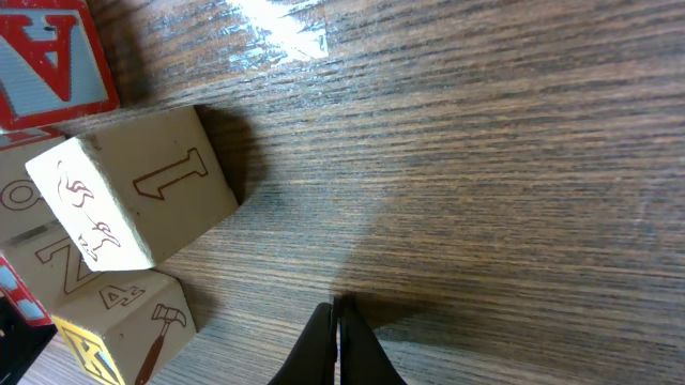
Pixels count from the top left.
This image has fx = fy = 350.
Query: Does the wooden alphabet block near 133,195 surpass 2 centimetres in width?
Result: Yep
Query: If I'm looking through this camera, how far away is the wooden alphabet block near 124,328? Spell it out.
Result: Eleven centimetres
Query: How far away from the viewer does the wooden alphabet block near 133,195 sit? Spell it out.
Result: Seven centimetres
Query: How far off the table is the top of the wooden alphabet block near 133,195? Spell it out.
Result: Three centimetres
